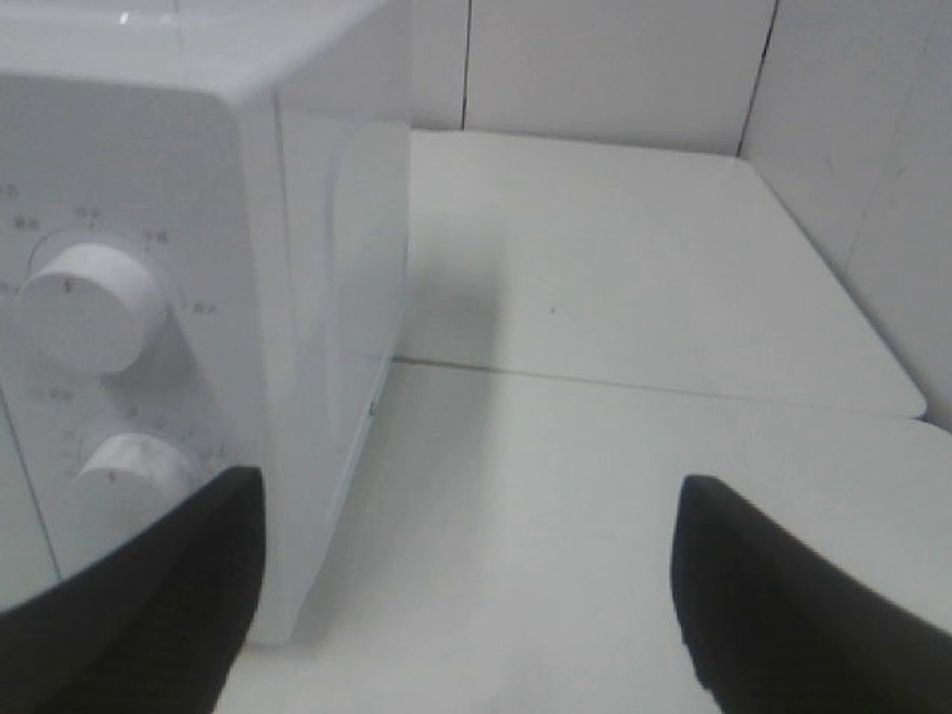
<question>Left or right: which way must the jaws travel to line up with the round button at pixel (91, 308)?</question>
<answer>For the round button at pixel (91, 308), it's left.</answer>
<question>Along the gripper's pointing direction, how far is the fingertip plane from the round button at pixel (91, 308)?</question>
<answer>About 4.0 inches.</answer>
